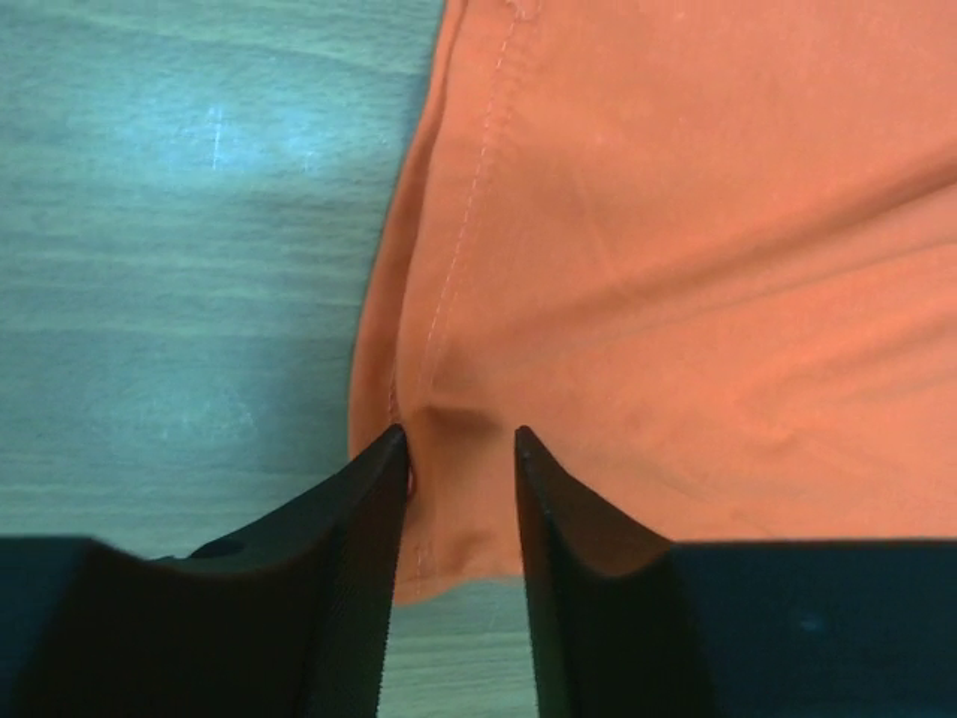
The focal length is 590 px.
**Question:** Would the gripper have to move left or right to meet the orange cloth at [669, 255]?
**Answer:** right

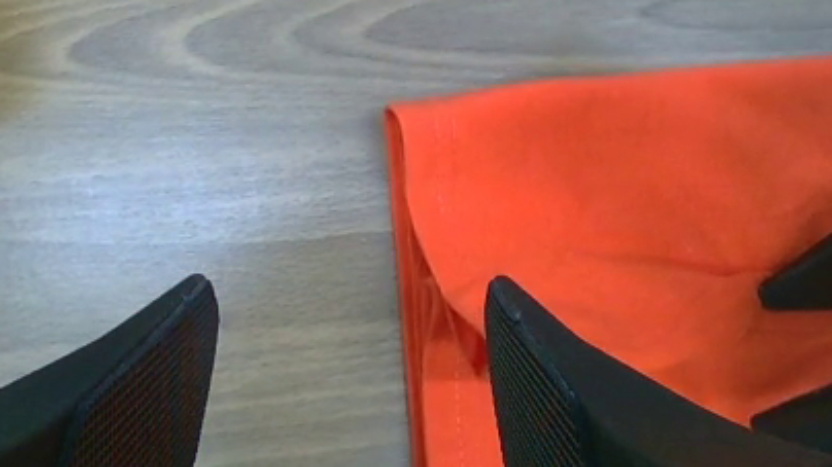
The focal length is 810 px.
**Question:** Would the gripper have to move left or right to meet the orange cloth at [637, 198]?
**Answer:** right

